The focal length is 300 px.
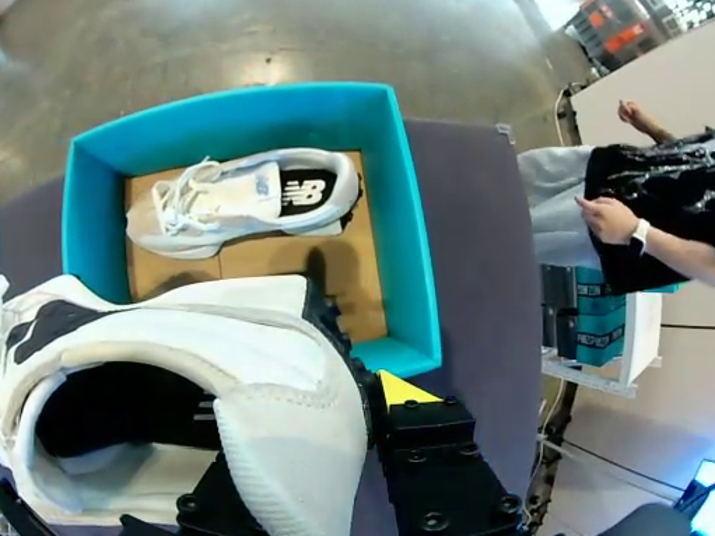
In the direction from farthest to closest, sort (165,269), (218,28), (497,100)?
(497,100) → (218,28) → (165,269)

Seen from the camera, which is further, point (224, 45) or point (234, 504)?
point (224, 45)

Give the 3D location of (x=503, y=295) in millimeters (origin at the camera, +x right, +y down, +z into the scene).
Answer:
(249, 48, 460)

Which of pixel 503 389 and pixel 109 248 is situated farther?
pixel 503 389

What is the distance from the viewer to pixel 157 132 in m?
0.245

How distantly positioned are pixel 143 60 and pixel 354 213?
167.9cm

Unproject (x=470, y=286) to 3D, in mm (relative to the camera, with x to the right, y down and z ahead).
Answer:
(180, 29, 445)

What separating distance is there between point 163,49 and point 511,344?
1.970 metres

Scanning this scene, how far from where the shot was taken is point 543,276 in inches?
47.01

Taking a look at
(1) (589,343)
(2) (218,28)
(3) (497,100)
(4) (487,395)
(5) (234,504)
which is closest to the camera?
(5) (234,504)

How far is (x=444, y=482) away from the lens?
2.31 inches

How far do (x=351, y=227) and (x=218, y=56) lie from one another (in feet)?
4.673

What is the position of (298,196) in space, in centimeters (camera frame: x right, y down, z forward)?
(-7.0, -8.5, 33.8)

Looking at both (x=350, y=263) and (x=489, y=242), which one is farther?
(x=489, y=242)

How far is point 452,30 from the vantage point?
1457mm

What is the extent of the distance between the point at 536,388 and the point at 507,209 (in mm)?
361

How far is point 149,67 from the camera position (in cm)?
99.5

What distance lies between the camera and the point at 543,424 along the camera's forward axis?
4.761 feet

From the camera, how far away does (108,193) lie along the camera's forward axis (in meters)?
0.272

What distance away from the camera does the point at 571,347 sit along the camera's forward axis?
1.061 metres

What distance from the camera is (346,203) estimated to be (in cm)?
30.3

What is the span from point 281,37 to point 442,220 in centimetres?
147.8

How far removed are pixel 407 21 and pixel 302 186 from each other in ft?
6.064
